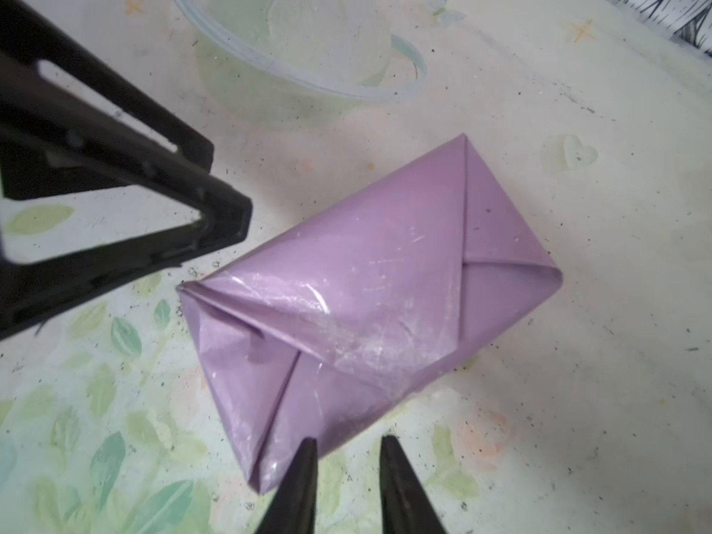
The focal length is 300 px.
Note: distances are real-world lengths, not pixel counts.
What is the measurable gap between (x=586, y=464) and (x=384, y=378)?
230mm

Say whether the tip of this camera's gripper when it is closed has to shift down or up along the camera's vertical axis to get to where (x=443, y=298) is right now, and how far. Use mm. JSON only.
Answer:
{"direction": "up", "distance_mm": 44}

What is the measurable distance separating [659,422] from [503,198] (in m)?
0.252

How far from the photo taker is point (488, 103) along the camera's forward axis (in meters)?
0.305

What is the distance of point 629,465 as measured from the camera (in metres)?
0.227

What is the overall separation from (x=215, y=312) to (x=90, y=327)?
208 mm

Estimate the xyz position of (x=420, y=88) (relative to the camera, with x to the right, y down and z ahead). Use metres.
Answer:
(0.063, -0.164, 0.306)

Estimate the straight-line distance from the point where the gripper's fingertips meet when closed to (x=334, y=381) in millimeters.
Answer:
22

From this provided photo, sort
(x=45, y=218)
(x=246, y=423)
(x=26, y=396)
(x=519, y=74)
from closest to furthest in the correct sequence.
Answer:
(x=246, y=423) < (x=26, y=396) < (x=45, y=218) < (x=519, y=74)

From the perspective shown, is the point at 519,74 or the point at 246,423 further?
the point at 519,74

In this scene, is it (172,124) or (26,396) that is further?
(26,396)

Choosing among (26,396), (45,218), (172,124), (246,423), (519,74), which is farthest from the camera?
(519,74)

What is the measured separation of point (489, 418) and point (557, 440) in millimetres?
54

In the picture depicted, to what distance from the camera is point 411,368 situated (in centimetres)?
10.6

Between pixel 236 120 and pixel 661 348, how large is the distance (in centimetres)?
41.6

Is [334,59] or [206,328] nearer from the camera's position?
[206,328]

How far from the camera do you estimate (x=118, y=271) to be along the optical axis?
0.085 m

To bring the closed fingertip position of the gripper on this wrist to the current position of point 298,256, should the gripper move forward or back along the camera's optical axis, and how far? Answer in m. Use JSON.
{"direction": "forward", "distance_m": 0.024}

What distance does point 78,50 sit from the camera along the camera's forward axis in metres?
0.107

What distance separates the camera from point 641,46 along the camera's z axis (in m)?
0.330

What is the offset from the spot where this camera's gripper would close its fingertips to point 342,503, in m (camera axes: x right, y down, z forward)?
(-0.007, 0.107, 0.120)

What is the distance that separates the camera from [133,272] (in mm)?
87

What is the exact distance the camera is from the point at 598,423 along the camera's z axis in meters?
0.234

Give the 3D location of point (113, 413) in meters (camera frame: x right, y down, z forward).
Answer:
(-0.187, 0.105, 0.220)

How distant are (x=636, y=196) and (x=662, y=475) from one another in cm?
21.9

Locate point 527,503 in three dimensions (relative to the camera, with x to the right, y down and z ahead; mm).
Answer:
(127, 165, 217)

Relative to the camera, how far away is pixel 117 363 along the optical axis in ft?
0.754
